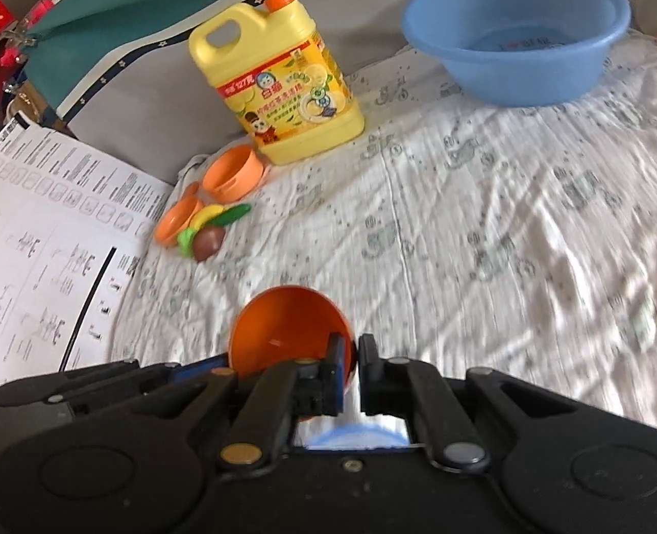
**Say the depth of the surface at <353, 123>. A rough figure will do. Answer in a sentence.**
The camera sees the surface at <353, 123> at a depth of 46 centimeters.

**Say the depth of the surface at <536, 244>. A rough figure will do. Answer in a sentence.**
The camera sees the surface at <536, 244> at a depth of 27 centimeters.

**Say the depth of the surface at <456, 200>. A rough figure will do. Answer in a sentence.**
The camera sees the surface at <456, 200> at a depth of 34 centimeters.

**Say the depth of the surface at <550, 162>. A rough figure will do. Answer in a sentence.**
The camera sees the surface at <550, 162> at a depth of 30 centimeters.

**Say the depth of the surface at <455, 514>. A rough figure will do. Answer in a sentence.**
The camera sees the surface at <455, 514> at a depth of 4 centimeters.

